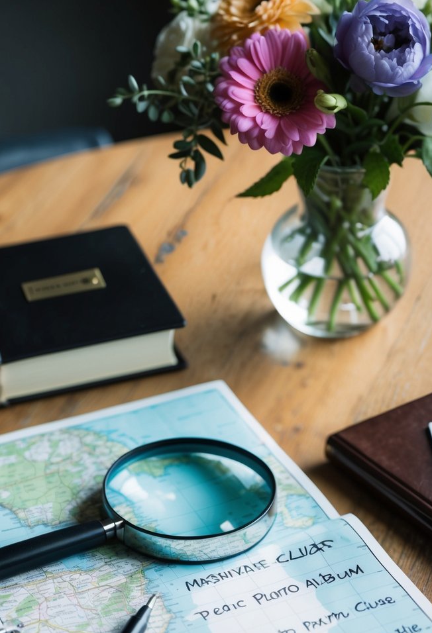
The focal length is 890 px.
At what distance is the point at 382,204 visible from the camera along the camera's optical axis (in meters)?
1.05

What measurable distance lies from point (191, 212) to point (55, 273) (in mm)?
308

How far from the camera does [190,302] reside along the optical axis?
3.89ft

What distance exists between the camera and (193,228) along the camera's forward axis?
1328 mm

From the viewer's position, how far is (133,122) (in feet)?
11.4

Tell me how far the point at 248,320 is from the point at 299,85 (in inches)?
14.4

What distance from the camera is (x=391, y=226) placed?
1081mm

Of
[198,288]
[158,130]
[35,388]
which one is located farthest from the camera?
[158,130]

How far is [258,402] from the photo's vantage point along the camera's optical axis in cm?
102

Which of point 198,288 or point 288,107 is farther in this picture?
point 198,288

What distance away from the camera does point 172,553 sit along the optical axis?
2.54ft

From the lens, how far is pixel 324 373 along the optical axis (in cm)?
107

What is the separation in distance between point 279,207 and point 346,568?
27.9 inches

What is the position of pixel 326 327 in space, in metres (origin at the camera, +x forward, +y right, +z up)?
(1.11, 0.14, -0.01)

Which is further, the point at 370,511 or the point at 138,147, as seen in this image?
the point at 138,147

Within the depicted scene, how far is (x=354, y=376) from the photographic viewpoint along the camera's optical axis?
3.48 feet

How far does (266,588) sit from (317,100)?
0.44m

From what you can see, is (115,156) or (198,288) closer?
(198,288)

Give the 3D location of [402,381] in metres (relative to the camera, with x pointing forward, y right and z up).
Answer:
(1.05, 0.22, -0.08)

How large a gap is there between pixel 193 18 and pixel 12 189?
54 cm

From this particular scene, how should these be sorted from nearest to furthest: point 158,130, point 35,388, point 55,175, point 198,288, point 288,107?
point 288,107, point 35,388, point 198,288, point 55,175, point 158,130

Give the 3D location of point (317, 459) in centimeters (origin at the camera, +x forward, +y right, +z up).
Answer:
(94, 11, -15)

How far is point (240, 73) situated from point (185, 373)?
0.36 meters
